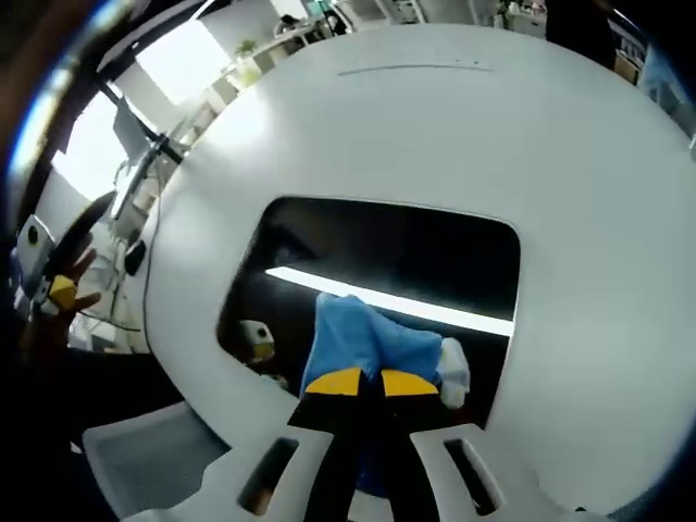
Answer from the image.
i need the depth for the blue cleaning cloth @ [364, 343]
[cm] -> 11.3 cm.
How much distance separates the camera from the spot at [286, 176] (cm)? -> 24.0 cm.
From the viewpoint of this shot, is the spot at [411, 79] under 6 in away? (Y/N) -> N.
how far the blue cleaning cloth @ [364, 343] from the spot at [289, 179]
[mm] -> 200 mm.
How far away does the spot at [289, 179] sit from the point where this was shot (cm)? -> 23.5 cm.
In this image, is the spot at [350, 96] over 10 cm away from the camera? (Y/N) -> Y.
